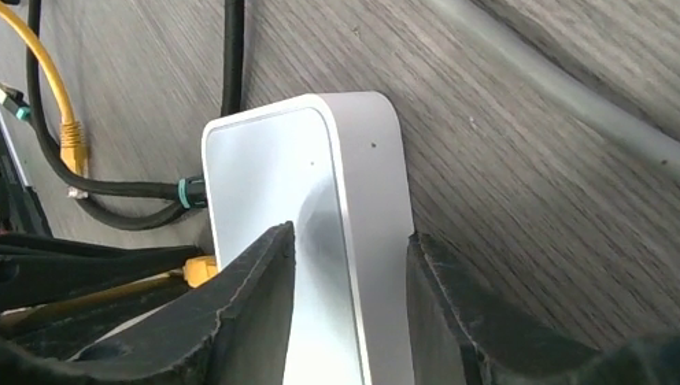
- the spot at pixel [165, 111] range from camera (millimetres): 262
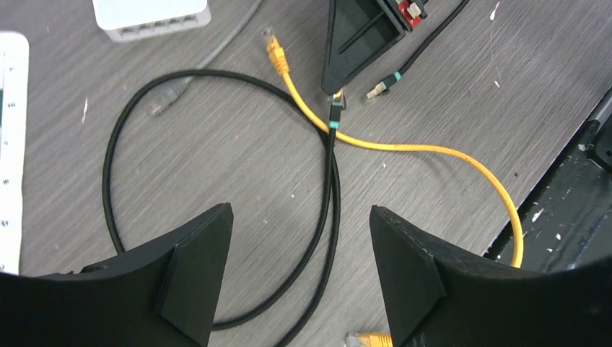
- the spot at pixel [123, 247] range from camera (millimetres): 273
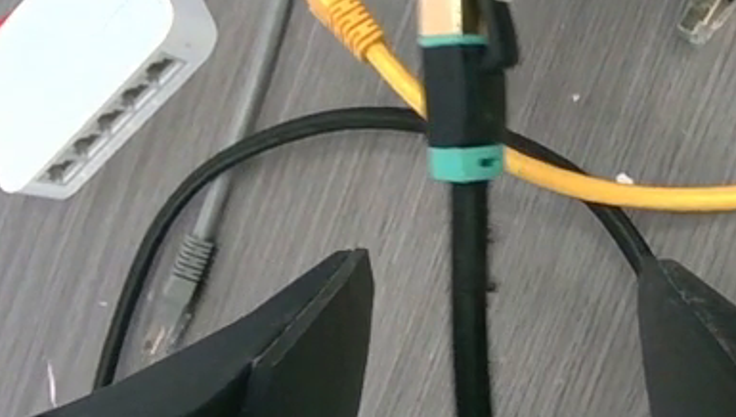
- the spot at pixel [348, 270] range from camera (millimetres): 138
